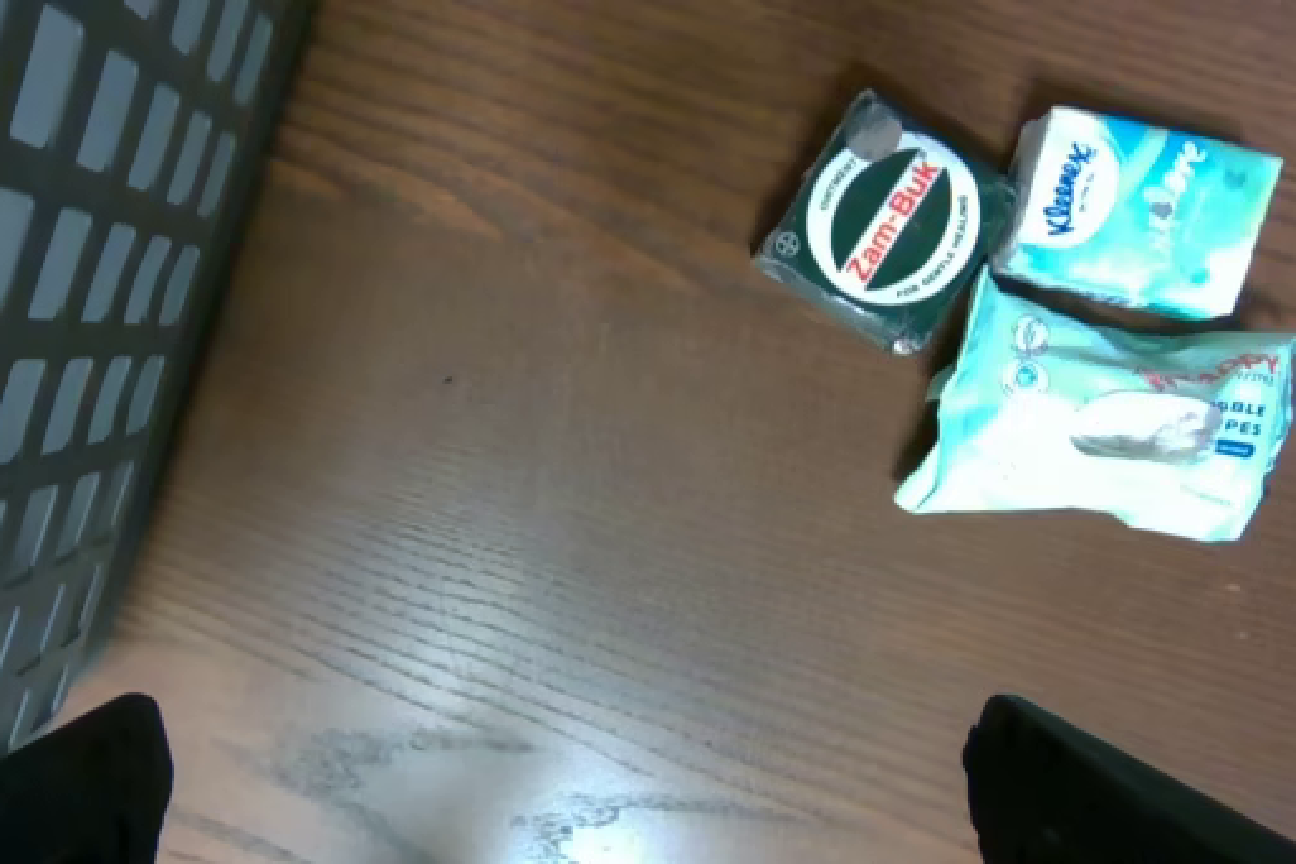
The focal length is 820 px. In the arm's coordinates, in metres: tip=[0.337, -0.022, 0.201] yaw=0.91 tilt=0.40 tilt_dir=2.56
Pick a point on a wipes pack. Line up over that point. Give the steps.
Wipes pack: at (1112, 420)
Spot straight below the gripper: (576, 513)
Gap right in the picture ~ 0.171 m
Gap up in the picture ~ 0.036 m
Picture right, in the arm's axes = (cos(yaw), sin(yaw)) = (cos(0.91), sin(0.91)) = (0.614, 0.790)
Picture up, in the arm's axes = (-sin(yaw), cos(yaw)) = (-0.790, 0.614)
Move = gap right * picture right + gap up * picture up = 0.171 * (0.614, 0.790) + 0.036 * (-0.790, 0.614) = (0.077, 0.157) m
Target = tip + move = (0.337, -0.022) + (0.077, 0.157) = (0.414, 0.135) m
Length of the move = sqrt(0.077**2 + 0.157**2) = 0.175 m
Already lined up (within 0.02 m)? 0.175 >= 0.02, so no
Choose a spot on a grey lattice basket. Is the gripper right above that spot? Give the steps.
Grey lattice basket: at (6, 147)
Spot straight below the gripper: (576, 513)
Gap right in the picture ~ -0.107 m
Gap up in the picture ~ 0.088 m
Picture right, in the arm's axes = (cos(yaw), sin(yaw)) = (cos(0.91), sin(0.91)) = (0.614, 0.790)
Picture up, in the arm's axes = (-sin(yaw), cos(yaw)) = (-0.790, 0.614)
Move = gap right * picture right + gap up * picture up = -0.107 * (0.614, 0.790) + 0.088 * (-0.790, 0.614) = (-0.135, -0.030) m
Target = tip + move = (0.337, -0.022) + (-0.135, -0.030) = (0.202, -0.052) m
Length of the move = sqrt((-0.135)**2 + (-0.030)**2) = 0.138 m
Lined up (within 0.02 m)? 0.138 >= 0.02, so no
